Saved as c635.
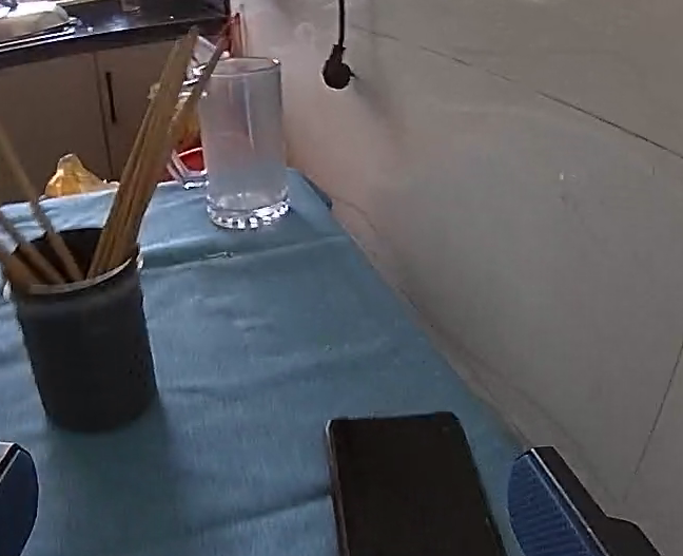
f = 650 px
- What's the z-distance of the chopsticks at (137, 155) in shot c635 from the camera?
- around 0.362 m
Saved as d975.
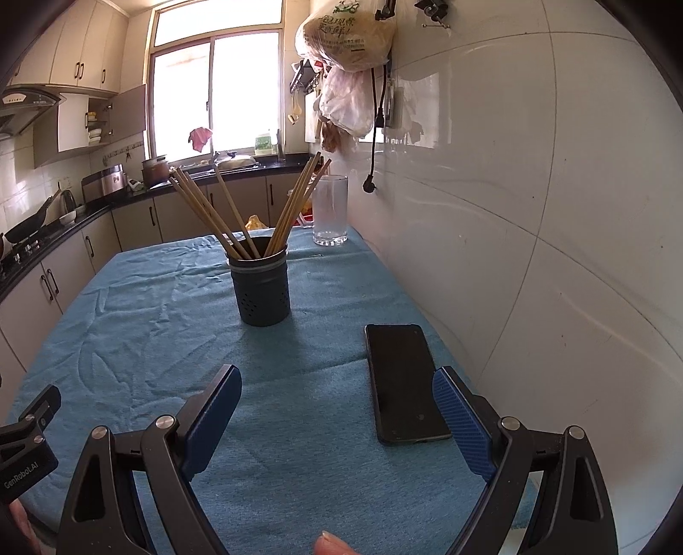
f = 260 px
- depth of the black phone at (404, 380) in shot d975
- around 0.260 m
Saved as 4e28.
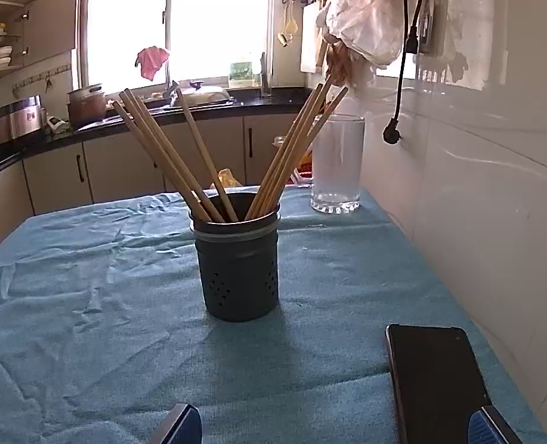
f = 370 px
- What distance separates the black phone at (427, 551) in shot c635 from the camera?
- around 0.279 m
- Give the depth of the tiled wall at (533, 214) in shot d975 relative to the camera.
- around 0.259 m
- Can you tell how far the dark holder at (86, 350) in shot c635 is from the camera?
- around 0.330 m
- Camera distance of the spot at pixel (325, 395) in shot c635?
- around 0.395 m
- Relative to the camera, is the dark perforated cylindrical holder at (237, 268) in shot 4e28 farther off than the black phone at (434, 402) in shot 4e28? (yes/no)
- yes
